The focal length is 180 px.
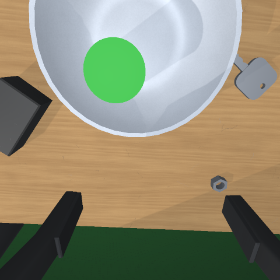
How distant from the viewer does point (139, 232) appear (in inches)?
51.70

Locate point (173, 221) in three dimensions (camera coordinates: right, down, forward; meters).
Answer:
(0.035, 0.088, 0.198)

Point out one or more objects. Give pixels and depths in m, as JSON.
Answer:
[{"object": "cylinder", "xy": [114, 70], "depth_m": 0.098}, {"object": "bowl", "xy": [166, 43], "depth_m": 0.130}, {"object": "nut", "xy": [219, 186], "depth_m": 0.178}, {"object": "block", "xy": [11, 115], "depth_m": 0.129}, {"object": "key", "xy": [253, 77], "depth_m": 0.140}]

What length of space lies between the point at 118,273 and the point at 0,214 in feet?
5.311

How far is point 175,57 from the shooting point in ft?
0.436

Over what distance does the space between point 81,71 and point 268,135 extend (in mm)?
163

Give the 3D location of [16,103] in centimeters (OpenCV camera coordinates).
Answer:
(-8.5, -2.5, 12.6)

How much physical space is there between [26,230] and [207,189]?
4.964 feet

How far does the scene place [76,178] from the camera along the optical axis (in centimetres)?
17.5

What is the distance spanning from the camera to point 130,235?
1.320 m

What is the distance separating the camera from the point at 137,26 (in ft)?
0.411

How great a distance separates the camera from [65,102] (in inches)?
4.74

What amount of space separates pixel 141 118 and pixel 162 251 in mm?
1526

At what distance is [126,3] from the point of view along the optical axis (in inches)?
4.74

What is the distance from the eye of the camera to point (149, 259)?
4.664ft
